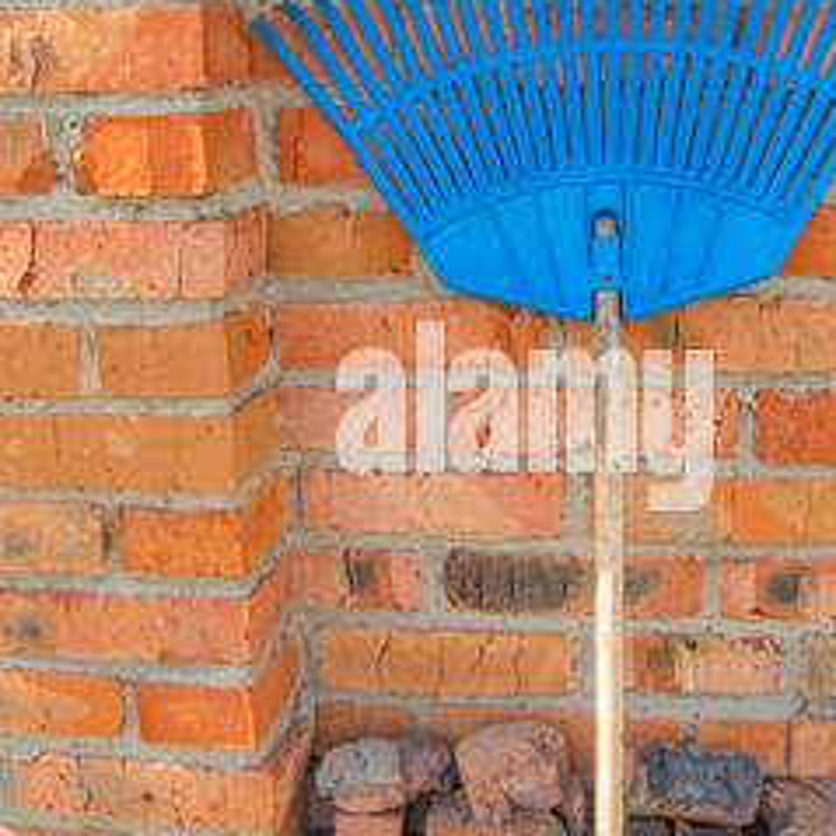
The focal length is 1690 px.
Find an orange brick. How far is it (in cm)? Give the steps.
Location: (166, 788)
Edge pixels: (19, 788), (295, 792)
Span in pixels = sqrt((295 - 19)^2 + (792 - 788)^2) = 276 px
Actual span ≈ 25.8 cm
Distance = focal length * actual span / span in pixels = 1690 * 25.8 / 276 = 158.0 cm
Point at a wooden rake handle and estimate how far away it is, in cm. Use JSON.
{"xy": [606, 767], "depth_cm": 145.0}
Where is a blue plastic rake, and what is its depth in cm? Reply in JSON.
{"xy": [603, 145], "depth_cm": 147.5}
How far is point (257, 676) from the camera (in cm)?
154.4
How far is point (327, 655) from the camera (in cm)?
166.9
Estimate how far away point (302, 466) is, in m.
1.613
